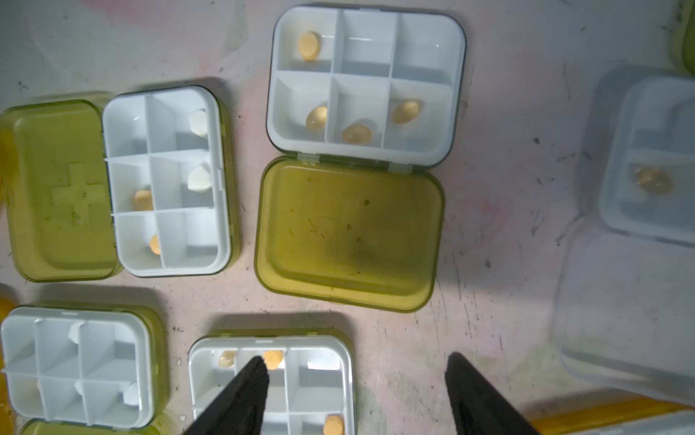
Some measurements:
- the open green box near x=353, y=160 alignment move from the gripper axis (centimetres): 0 right; 6 up
- axial distance tip to the open green box near x=353, y=160 (centimetres): 7
